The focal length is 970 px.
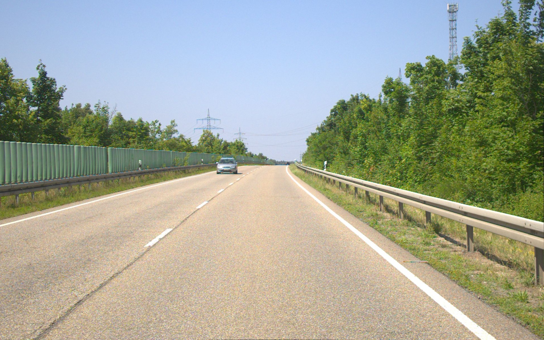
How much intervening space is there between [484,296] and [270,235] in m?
8.23

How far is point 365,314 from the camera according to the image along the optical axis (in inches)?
372

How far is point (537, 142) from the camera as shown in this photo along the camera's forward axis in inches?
1066

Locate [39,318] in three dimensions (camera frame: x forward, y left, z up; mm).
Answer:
(9002, 2136, -1396)

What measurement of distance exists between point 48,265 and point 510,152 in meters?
17.5

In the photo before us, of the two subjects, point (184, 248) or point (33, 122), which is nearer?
point (184, 248)

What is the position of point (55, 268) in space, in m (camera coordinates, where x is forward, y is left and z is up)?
(12.97, 2.86, -1.36)

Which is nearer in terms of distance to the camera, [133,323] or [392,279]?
[133,323]

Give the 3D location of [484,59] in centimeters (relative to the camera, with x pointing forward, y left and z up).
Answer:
(3624, -798, 397)

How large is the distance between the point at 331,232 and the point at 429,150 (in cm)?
2276

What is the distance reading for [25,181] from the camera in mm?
28955

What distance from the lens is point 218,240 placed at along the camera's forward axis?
56.7 feet

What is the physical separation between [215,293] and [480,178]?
73.8 ft

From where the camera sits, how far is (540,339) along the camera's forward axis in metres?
8.19

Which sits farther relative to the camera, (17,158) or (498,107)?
(498,107)

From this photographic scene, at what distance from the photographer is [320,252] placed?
15379 millimetres

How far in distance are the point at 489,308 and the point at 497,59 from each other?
2741 cm

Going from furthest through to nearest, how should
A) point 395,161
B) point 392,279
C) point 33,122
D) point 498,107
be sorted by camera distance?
1. point 395,161
2. point 33,122
3. point 498,107
4. point 392,279

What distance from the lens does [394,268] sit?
13.4m

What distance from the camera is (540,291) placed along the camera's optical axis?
11390mm

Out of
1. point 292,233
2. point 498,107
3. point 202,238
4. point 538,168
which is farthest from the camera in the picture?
point 498,107

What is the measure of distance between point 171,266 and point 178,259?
888mm

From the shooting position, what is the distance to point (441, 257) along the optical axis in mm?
14951
